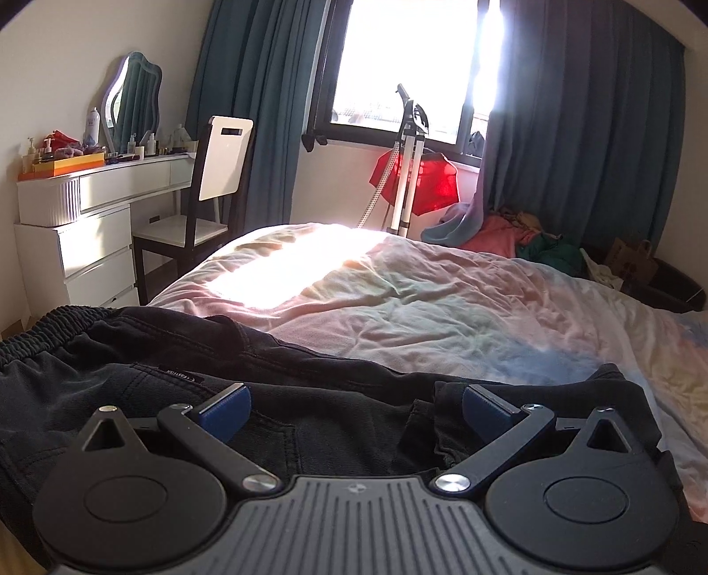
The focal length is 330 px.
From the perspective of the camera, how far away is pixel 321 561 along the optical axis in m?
0.039

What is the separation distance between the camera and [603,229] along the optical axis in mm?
1559

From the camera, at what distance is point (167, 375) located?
8.92 inches

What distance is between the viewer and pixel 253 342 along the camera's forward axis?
313mm

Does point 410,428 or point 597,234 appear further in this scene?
point 597,234

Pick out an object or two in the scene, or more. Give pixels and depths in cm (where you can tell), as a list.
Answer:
- white dresser (80,230): 79.1 cm
- white chair (221,163): 122.4 cm
- bed (398,301): 54.6 cm
- garment steamer (412,168)

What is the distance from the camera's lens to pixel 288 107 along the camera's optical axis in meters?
1.561

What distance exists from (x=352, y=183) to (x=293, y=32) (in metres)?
1.010

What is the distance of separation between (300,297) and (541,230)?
148.6 centimetres

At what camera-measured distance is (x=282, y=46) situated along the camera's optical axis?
4.573 ft

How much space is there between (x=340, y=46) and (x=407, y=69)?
16.95 inches

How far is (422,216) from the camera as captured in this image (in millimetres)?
1625

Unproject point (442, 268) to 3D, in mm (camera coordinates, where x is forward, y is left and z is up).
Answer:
(672, -178, 82)

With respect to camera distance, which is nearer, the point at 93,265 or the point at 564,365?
the point at 564,365

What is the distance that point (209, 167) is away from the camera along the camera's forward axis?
1.164m

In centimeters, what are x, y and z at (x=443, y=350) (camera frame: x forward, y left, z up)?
(43.2, -11.5, -5.8)

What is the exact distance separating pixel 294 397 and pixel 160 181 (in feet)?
4.415

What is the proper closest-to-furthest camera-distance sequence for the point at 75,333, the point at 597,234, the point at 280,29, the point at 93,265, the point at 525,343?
the point at 75,333, the point at 525,343, the point at 93,265, the point at 280,29, the point at 597,234
